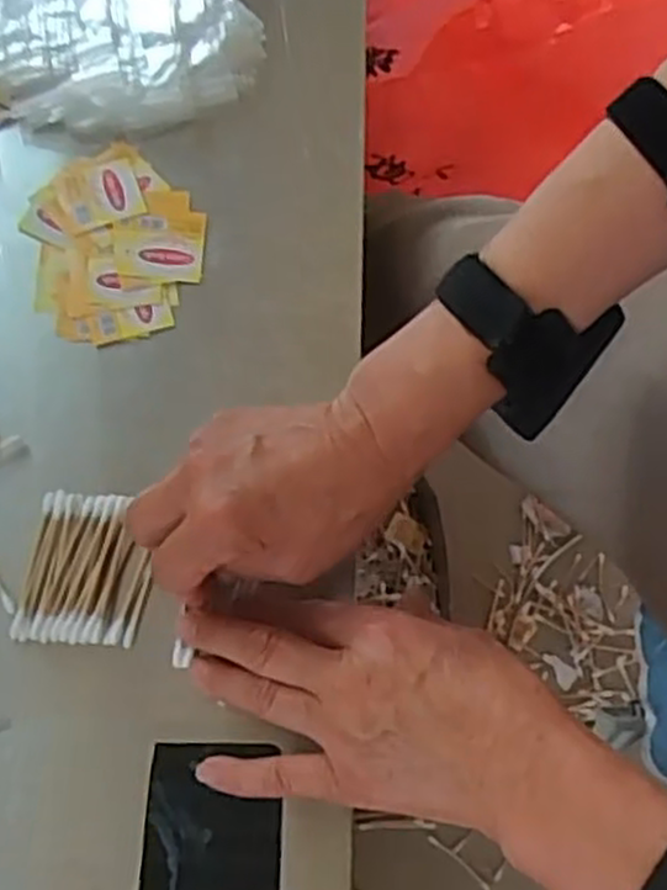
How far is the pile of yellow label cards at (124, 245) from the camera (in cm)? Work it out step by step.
Edge pixels: (117, 143), (115, 345)
Actual size ≈ 10.9 cm
Size in pixels = sqrt((117 - 115)^2 + (345 - 143)^2) = 202 px
Focal length ≈ 930 px
Depth = focal length * actual size / size in pixels = 930 * 10.9 / 202 = 50.2 cm
